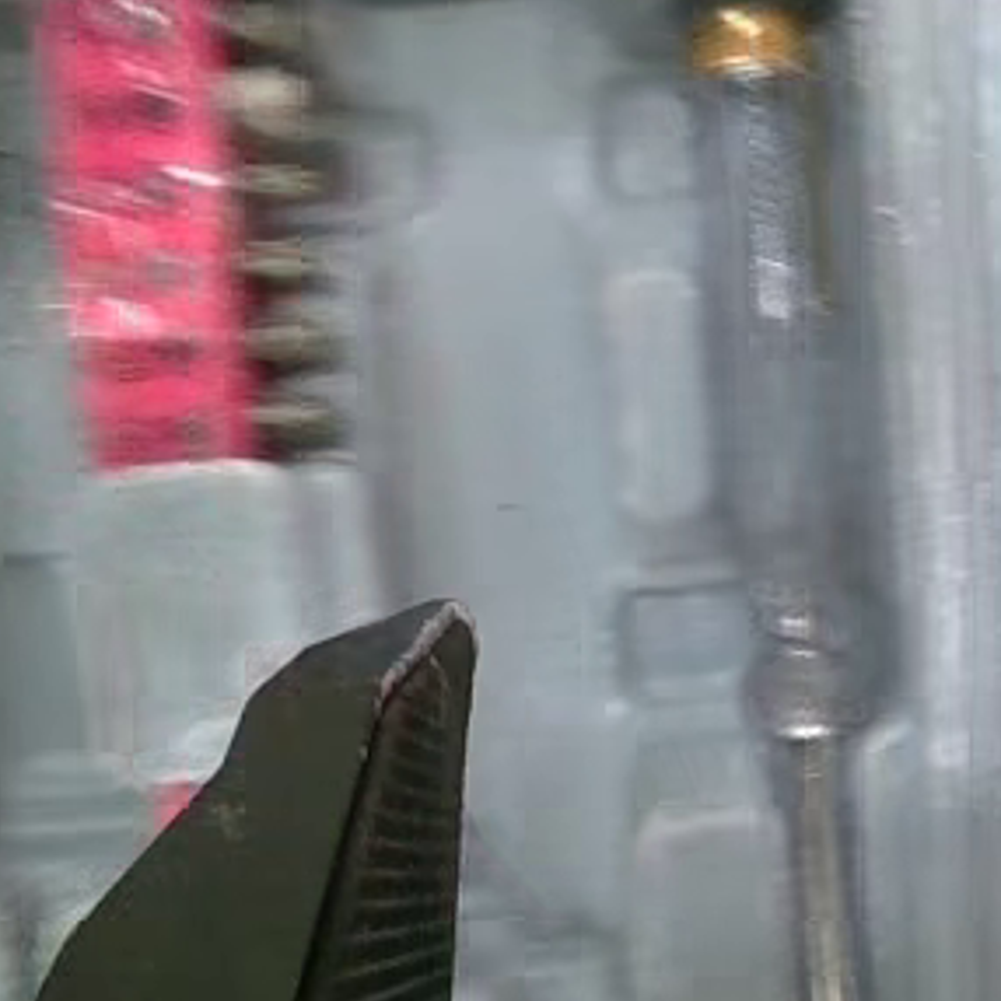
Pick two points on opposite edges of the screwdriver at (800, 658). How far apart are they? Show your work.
Real span: about 1.1 cm
Endpoints: (755, 663), (856, 654)
Span in the image = sqrt((856 - 755)^2 + (663 - 654)^2) = 101 px
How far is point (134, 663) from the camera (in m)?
0.142
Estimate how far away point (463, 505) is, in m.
0.145
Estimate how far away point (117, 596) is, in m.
0.140
